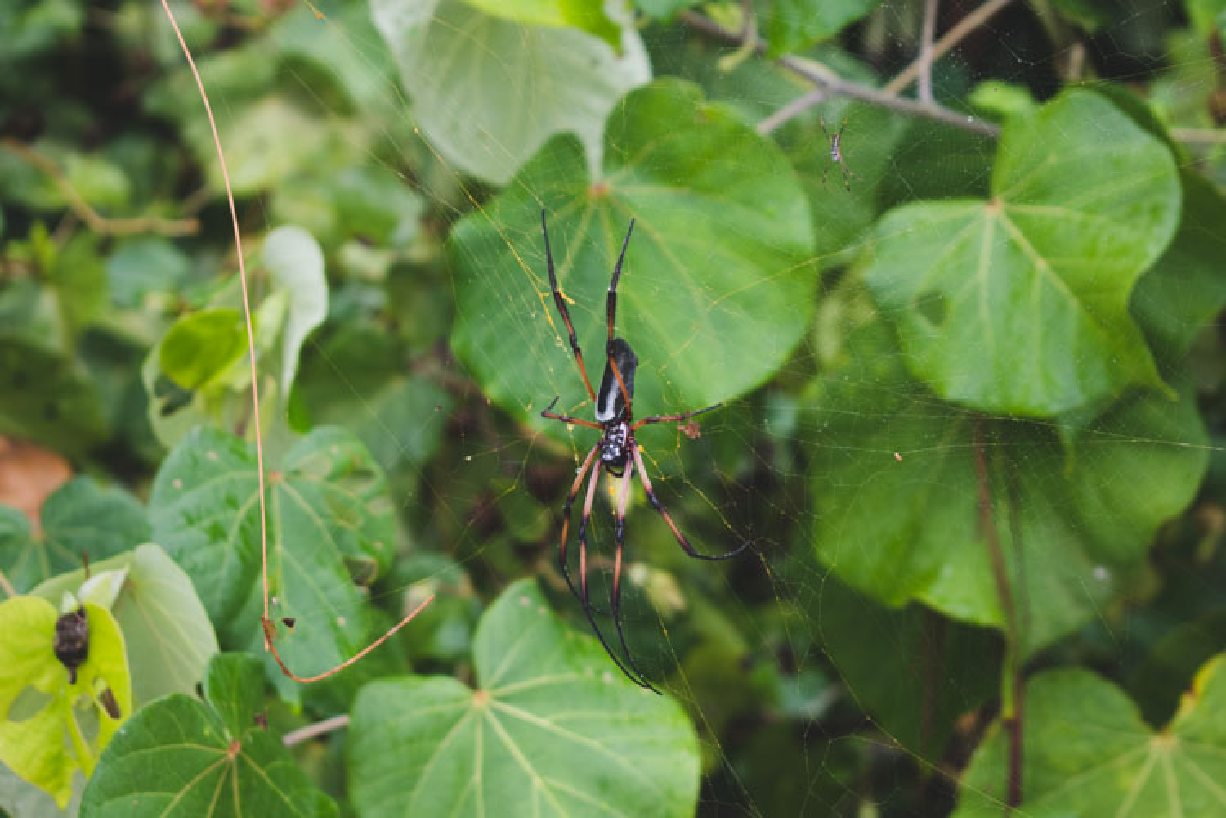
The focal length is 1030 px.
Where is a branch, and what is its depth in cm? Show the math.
Location: (847, 85)
Edges: (680, 17), (994, 134)
Size in the image = √((994 - 680)² + (134 - 17)²) = 335 px
Actual size ≈ 11.2 cm
Depth = focal length · actual size / size in the image = 1030 · 11.2 / 335 = 34.4 cm
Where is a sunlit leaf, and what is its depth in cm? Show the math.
Location: (667, 275)
Edges: (451, 337), (805, 203)
Size in the image = √((805 - 451)² + (337 - 203)²) = 379 px
Actual size ≈ 11.8 cm
Depth = focal length · actual size / size in the image = 1030 · 11.8 / 379 = 32.1 cm
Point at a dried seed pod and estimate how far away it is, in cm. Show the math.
Location: (72, 640)
Edges: (69, 683), (74, 611)
Size in the image = √((74 - 69)² + (683 - 611)²) = 72 px
Actual size ≈ 2.0 cm
Depth = focal length · actual size / size in the image = 1030 · 2.0 / 72 = 28.6 cm
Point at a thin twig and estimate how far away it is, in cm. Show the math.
Location: (1007, 611)
Edges: (978, 417), (1020, 800)
Size in the image = √((1020 - 978)² + (800 - 417)²) = 385 px
Actual size ≈ 12.6 cm
Depth = focal length · actual size / size in the image = 1030 · 12.6 / 385 = 33.7 cm
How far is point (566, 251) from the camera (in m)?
0.328
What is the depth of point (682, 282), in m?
0.321
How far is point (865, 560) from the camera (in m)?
0.344
